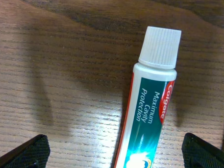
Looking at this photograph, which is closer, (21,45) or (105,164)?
(21,45)

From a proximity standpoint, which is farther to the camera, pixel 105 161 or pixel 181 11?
pixel 105 161

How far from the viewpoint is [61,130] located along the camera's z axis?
0.11 meters

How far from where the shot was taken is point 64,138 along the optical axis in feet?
0.36

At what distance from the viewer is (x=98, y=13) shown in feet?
0.28

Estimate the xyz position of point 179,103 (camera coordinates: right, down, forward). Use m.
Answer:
(0.042, 0.012, 0.100)

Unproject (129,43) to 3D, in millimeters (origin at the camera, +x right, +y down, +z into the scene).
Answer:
(10, -23, 90)

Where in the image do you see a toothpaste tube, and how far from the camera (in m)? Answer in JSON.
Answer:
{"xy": [147, 110], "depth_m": 0.078}

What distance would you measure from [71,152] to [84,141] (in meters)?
0.01

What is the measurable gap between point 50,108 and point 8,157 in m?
0.04

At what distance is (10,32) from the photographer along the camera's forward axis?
0.291 ft

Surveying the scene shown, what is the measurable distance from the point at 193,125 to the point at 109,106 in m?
0.06

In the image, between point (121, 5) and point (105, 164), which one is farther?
point (105, 164)

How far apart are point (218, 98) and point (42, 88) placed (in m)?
0.11

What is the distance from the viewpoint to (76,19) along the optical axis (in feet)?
0.28

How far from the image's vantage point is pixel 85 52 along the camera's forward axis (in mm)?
92

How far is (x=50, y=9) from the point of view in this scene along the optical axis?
0.280 feet

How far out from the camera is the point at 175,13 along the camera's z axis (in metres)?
0.09
